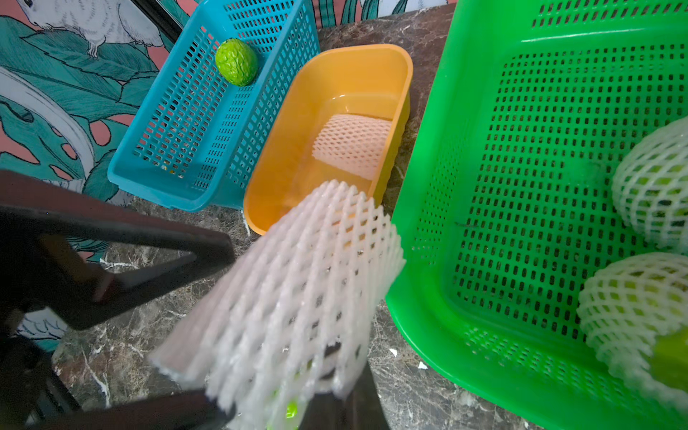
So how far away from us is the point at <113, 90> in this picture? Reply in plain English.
About 516 mm.
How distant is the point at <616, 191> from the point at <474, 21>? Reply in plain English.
It comes to 180 mm.
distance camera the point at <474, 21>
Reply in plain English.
About 220 mm.
